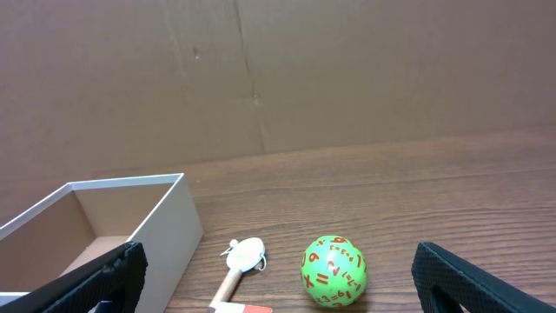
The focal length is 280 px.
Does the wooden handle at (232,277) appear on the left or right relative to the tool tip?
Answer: left
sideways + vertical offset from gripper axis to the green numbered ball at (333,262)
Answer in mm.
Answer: right by 52 millimetres, down by 124 millimetres
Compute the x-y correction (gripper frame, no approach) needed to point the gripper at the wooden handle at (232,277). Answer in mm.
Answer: left by 50 millimetres, down by 188 millimetres
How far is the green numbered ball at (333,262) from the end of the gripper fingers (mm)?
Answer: about 181 millimetres
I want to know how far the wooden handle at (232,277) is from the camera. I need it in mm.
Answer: about 319 millimetres
